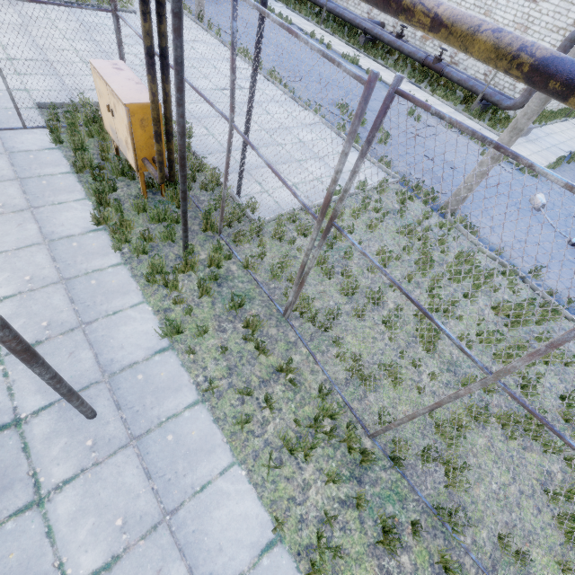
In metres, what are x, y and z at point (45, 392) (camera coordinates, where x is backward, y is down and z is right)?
(-3.89, 1.42, -3.27)

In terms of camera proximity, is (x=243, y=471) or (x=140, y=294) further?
(x=140, y=294)

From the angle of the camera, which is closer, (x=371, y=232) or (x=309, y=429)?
(x=309, y=429)

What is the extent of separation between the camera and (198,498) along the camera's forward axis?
3.62 metres

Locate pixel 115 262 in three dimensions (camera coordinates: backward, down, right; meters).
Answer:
(-5.37, -0.46, -3.21)

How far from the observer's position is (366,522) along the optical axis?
390cm

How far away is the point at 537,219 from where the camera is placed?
11.2m

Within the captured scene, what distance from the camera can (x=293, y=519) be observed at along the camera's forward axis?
12.2 ft

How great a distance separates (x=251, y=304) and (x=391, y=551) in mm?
4122

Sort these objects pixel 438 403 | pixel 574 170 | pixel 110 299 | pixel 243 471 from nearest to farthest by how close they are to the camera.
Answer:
pixel 438 403 → pixel 243 471 → pixel 110 299 → pixel 574 170

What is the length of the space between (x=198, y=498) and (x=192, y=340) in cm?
218

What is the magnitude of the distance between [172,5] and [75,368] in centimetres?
466

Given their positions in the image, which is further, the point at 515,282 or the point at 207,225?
the point at 515,282

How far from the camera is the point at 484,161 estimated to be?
8.30m

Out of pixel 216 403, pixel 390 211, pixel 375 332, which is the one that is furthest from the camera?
pixel 390 211

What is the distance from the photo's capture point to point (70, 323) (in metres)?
4.50

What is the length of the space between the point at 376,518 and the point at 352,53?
84.9 feet

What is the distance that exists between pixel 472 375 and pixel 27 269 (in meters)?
8.31

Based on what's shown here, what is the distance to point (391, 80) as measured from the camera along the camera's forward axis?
18.6 m

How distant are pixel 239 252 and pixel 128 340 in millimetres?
2803

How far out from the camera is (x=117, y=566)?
311 cm

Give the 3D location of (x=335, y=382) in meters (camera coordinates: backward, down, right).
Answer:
(-5.02, 1.65, 0.84)

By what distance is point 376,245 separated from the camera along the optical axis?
7668 millimetres
